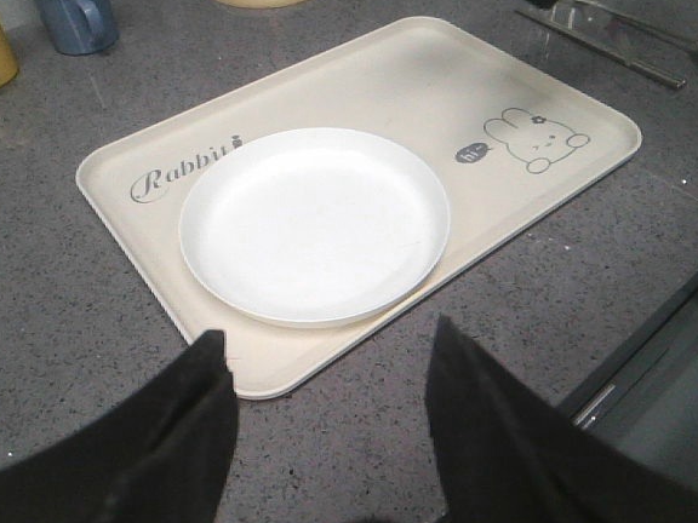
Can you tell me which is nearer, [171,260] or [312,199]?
[171,260]

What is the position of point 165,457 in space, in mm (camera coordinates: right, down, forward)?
(-24, 25, 78)

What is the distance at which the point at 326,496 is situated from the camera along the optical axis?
302mm

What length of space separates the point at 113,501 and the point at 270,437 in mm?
266

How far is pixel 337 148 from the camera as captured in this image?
0.457 metres

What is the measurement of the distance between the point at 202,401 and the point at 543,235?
0.350 m

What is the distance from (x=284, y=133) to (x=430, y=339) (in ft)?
0.664

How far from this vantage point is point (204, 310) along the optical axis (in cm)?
37.4

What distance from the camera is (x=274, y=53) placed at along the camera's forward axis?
571 millimetres

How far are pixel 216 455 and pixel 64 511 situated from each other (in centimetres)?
3.9

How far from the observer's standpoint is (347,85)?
20.79 inches

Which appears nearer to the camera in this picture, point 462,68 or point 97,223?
point 97,223

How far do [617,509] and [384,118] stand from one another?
0.453m

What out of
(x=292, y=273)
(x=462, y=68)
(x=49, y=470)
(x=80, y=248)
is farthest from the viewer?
(x=462, y=68)

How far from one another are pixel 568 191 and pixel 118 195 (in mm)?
330

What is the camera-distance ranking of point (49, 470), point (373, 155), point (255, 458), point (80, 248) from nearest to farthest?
point (49, 470) < point (255, 458) < point (80, 248) < point (373, 155)

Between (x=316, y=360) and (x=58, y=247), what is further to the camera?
(x=58, y=247)

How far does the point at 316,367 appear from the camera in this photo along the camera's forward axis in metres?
0.338

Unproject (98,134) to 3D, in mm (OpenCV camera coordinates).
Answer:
(-210, -106, 494)

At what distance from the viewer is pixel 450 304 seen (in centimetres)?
37.3

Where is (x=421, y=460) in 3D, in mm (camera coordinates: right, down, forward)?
(37, 102, 311)

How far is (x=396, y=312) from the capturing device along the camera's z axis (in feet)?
1.185

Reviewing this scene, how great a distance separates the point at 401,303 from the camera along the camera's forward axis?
0.365m
